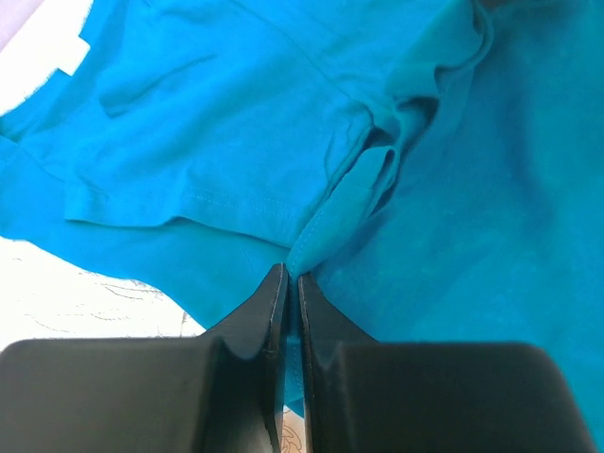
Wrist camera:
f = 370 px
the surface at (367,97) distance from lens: 19 cm
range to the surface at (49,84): 27 cm
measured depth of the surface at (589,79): 16 cm
